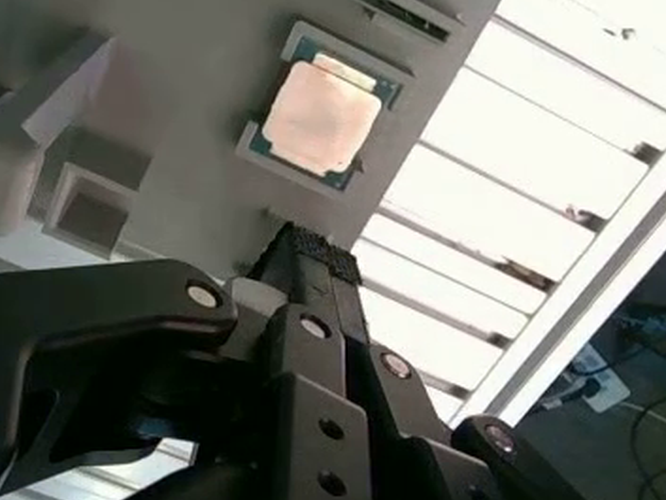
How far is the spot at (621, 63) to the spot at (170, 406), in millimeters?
around 305 millimeters
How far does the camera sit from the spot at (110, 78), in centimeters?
around 33.4 centimeters
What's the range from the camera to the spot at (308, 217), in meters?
around 0.370 meters
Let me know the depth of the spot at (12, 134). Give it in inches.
around 8.4 inches
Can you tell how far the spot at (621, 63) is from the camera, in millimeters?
around 351 millimeters
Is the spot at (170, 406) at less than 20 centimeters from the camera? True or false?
true
